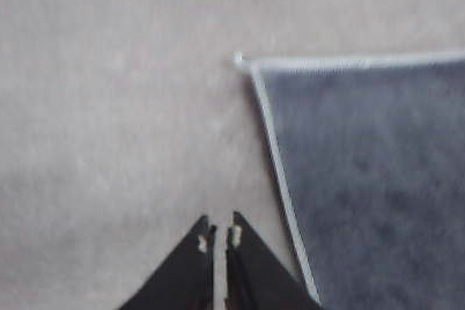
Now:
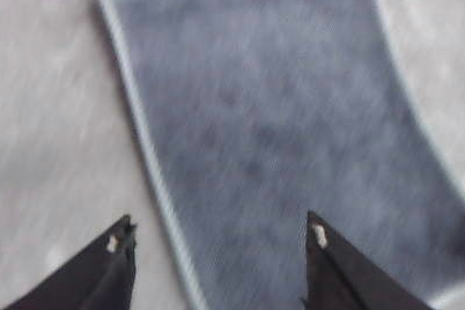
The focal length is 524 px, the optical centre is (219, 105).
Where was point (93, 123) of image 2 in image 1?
[241, 177]
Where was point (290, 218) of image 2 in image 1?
[422, 282]
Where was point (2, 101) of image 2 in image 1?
[173, 154]
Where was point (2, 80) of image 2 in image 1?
[174, 138]
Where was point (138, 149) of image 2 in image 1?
[278, 202]
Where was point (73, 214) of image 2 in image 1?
hidden
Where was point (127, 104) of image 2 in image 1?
[271, 163]
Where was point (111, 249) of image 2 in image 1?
on the gripper
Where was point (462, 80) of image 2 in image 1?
out of view
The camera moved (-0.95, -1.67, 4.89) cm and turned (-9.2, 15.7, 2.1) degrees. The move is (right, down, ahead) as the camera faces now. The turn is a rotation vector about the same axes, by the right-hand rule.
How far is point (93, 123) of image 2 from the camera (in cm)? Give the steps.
Match in image 1: (241, 177)
Lens distortion: small
Without the rotation = (241, 177) rotated by (9.2, -15.7, -2.1) degrees = (96, 94)
Shift in y = 94 - 123 = -29 px
Pixels from centre = 94 - 105 = -11 px
Depth = (focal length × move down - pixels from centre × move ahead) / shift = (524 × (-1.67) - (-11) × 4.89) / (-29) = (-875.08 - (-53.79)) / (-29) = -821.29 / (-29) = 28.3 cm
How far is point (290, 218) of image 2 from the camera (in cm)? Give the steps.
Match in image 1: (422, 282)
Lens distortion: small
Without the rotation = (422, 282) rotated by (9.2, -15.7, -2.1) degrees = (269, 180)
Shift in y = 180 - 218 = -38 px
Pixels from centre = 180 - 105 = 75 px
Depth = (focal length × move down - pixels from centre × move ahead) / shift = (524 × (-1.67) - 75 × 4.89) / (-38) = (-875.08 - 366.75) / (-38) = -1241.83 / (-38) = 32.7 cm
